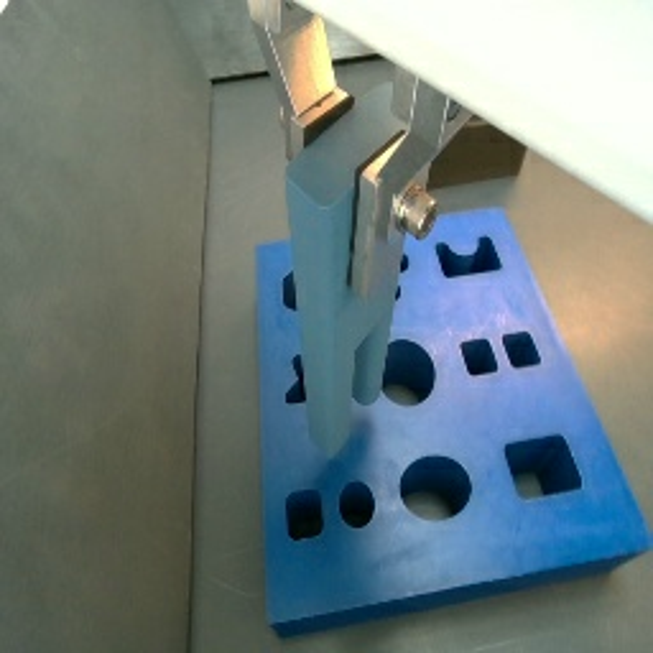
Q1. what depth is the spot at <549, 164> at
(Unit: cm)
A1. 47.3

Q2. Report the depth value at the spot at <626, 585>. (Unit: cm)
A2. 27.0

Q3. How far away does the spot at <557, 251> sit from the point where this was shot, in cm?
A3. 41.1

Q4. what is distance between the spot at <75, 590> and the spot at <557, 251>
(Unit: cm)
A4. 46.2

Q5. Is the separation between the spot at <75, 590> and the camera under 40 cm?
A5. yes

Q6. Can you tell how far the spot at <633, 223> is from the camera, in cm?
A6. 42.4

